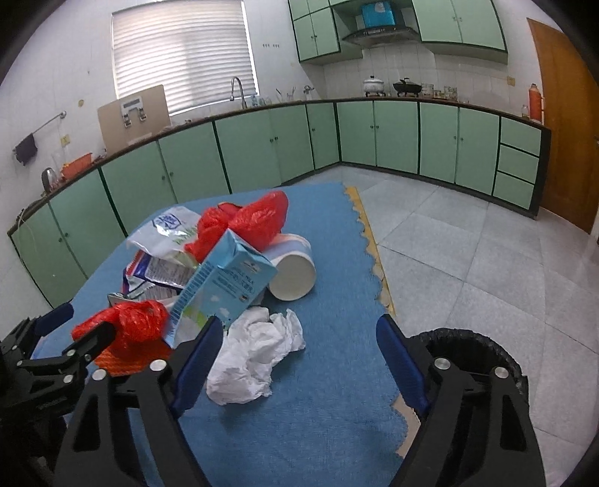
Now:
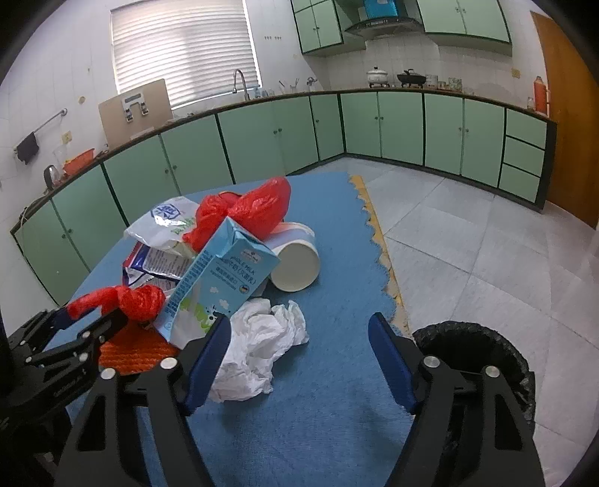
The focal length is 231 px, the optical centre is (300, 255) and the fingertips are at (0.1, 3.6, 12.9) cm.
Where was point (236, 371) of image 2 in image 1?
[238, 376]
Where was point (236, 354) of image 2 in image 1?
[237, 359]
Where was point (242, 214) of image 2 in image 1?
[241, 226]
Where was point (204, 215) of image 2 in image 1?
[206, 227]
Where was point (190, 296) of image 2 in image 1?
[192, 304]
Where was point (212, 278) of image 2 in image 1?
[214, 287]
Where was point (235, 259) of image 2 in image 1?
[236, 270]
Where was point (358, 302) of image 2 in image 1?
[352, 310]
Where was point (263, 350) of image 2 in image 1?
[262, 356]
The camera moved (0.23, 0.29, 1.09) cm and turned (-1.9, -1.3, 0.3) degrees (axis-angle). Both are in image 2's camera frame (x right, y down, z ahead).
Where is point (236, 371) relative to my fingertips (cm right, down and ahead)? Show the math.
In image 1: (238, 376)
Lens distortion: too large to triangulate
Depth ≈ 12.4 cm
Right of the camera ≈ -3.9 cm
Down from the camera ≈ 7.1 cm
From the fingertips = (right, down, depth) − fingertips = (-3.9, 7.1, 12.4) − (0.1, 3.6, 12.9) = (-4.0, 3.5, -0.5) cm
Between the fingers? no
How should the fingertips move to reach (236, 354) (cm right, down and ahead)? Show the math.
In image 1: (237, 359)
Lens distortion: too large to triangulate
Depth ≈ 15.2 cm
Right of the camera ≈ -4.7 cm
Down from the camera ≈ 7.2 cm
From the fingertips = (right, down, depth) − fingertips = (-4.7, 7.2, 15.2) − (0.1, 3.6, 12.9) = (-4.8, 3.6, 2.3) cm
Between the fingers? no
